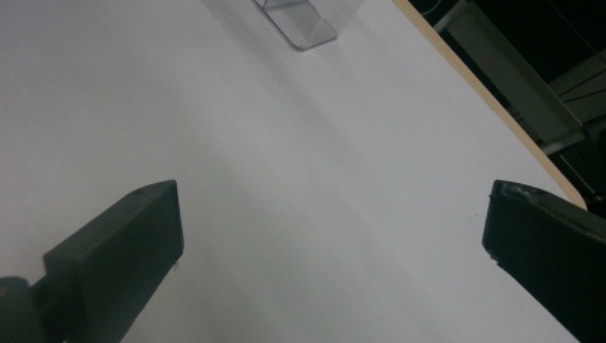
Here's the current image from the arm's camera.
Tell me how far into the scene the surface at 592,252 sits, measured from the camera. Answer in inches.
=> It's roughly 2.4 in from the lens.
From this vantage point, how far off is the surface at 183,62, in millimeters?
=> 181 mm.
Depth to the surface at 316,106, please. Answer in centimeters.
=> 21.6 cm.
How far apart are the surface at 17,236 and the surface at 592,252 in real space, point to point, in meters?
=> Around 0.169 m.
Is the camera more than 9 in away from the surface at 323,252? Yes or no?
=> no
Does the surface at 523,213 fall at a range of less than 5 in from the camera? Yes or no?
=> yes
